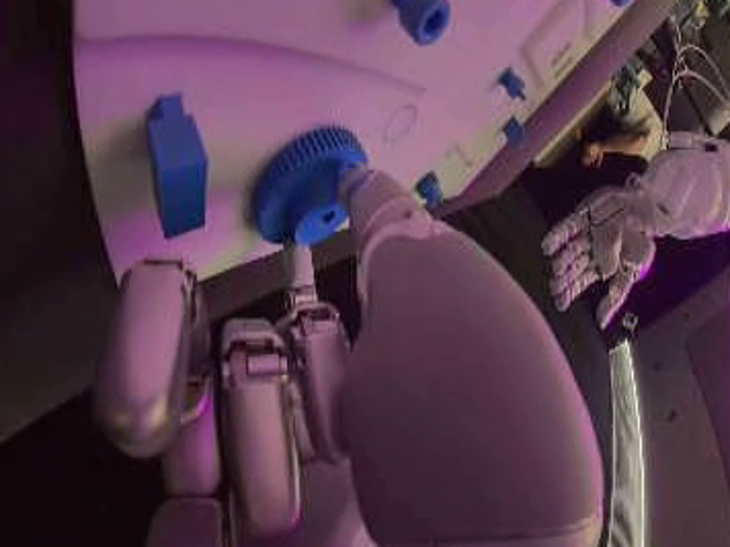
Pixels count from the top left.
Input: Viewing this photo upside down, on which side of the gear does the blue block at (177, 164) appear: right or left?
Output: right
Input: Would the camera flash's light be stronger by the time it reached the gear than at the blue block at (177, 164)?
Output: no
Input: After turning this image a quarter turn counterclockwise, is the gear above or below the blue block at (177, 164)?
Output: above
